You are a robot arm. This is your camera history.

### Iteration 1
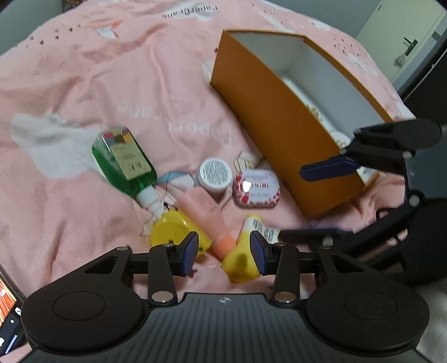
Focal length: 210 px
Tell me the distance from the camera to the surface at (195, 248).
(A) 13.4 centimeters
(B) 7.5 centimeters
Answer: (A)
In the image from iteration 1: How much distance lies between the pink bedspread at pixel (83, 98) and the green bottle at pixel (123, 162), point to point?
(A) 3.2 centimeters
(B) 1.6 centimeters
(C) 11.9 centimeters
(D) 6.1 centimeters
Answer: (C)

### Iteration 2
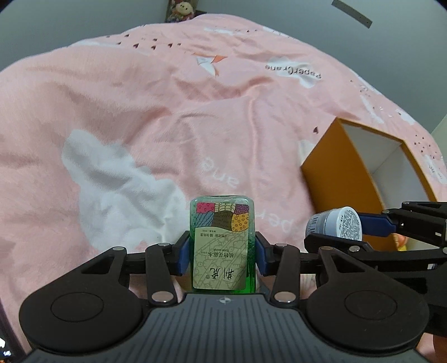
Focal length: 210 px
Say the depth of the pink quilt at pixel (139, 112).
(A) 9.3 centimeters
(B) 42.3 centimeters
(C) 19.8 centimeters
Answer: (C)
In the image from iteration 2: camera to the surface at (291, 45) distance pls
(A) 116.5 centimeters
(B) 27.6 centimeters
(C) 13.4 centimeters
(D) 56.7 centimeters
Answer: (D)
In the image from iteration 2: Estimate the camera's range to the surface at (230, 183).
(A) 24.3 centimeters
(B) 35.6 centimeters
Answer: (A)
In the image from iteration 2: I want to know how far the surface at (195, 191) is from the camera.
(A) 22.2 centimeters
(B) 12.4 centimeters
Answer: (A)
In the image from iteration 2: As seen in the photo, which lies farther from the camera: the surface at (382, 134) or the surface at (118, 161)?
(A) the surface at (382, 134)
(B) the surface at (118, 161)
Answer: (A)
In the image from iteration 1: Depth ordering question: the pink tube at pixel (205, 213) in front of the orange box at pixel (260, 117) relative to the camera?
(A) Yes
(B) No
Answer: (A)
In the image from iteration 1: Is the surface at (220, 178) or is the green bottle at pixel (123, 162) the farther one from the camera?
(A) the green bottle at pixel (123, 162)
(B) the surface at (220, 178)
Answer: (B)
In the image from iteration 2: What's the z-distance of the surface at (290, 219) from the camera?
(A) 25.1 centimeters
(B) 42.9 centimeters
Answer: (A)
